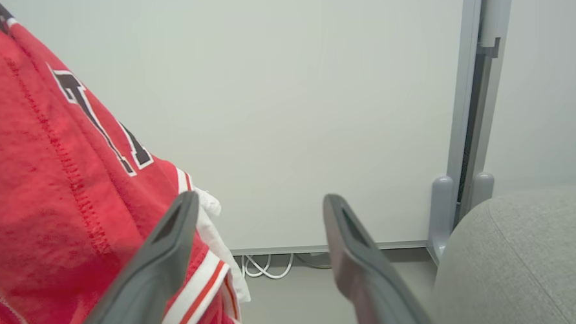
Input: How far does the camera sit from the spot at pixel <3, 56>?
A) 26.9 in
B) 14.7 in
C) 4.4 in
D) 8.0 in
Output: C)
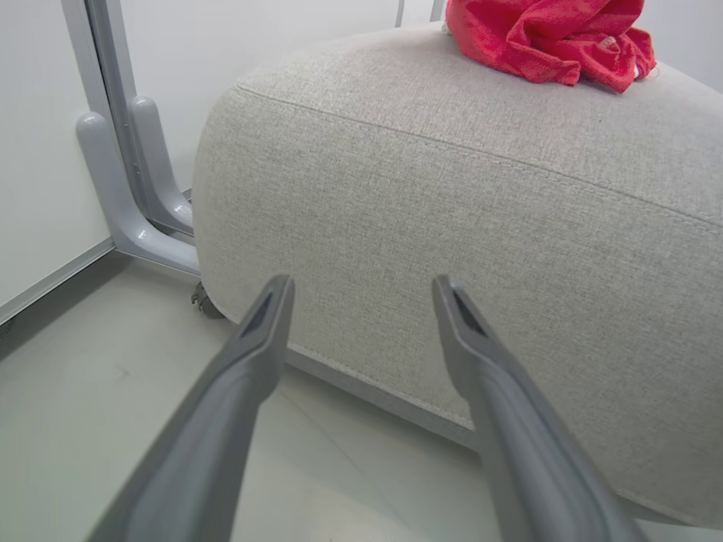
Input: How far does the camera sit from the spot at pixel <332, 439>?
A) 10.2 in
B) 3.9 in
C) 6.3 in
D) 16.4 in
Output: D)
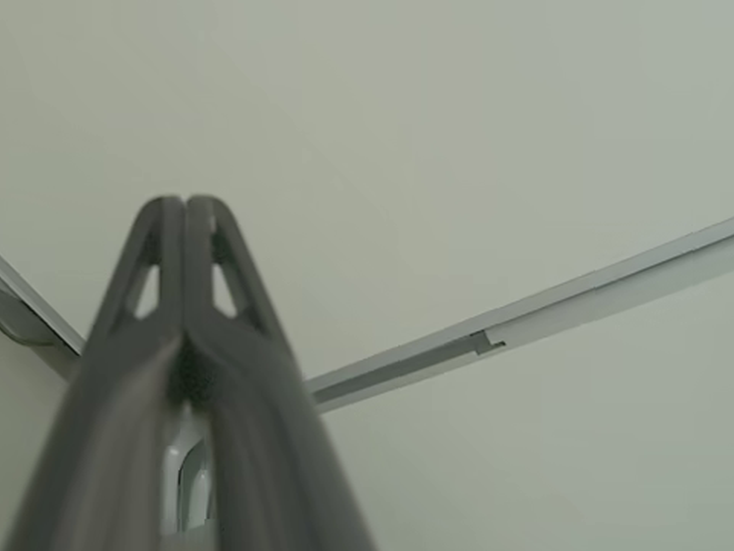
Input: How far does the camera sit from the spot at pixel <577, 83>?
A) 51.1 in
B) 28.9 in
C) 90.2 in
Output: B)
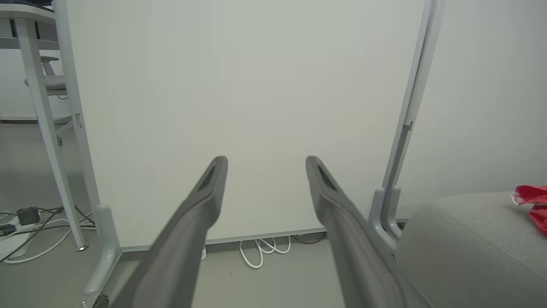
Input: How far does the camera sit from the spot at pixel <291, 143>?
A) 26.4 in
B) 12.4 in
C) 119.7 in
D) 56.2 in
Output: A)
